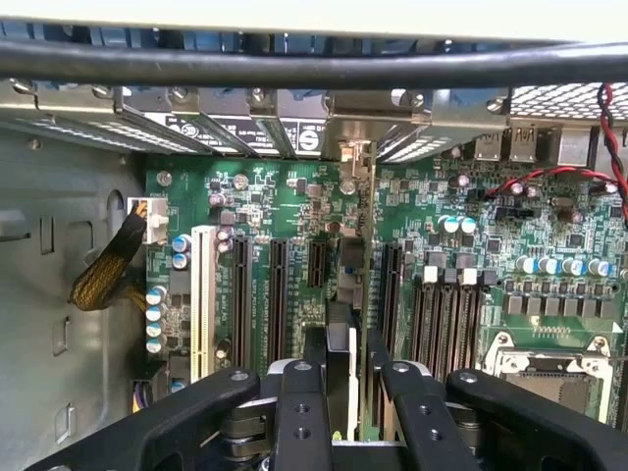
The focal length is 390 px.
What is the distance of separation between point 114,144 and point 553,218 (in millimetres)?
226

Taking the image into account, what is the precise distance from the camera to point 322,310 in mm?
218

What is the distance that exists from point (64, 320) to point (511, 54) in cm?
17.9

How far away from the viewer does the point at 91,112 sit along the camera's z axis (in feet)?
0.331

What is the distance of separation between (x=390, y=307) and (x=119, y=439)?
158mm

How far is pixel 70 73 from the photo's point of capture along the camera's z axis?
6.9 cm

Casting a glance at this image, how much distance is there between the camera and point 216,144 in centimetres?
17.1

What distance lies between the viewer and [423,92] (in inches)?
3.84

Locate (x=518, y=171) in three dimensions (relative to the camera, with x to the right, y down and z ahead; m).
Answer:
(0.112, -0.038, 0.209)

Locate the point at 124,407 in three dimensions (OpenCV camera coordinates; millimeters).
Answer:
(-104, 93, 211)

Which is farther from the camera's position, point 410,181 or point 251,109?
point 410,181

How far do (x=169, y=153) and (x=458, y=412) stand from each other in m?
0.180

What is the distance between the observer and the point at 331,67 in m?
0.068

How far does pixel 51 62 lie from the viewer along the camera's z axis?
0.068 metres

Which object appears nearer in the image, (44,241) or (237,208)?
(44,241)

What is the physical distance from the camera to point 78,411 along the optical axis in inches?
6.77

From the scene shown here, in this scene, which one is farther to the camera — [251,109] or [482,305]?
[482,305]

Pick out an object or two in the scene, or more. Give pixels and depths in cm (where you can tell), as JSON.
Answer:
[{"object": "CPU socket", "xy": [549, 367], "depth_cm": 21.9}, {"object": "gpu", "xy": [371, 294]}]
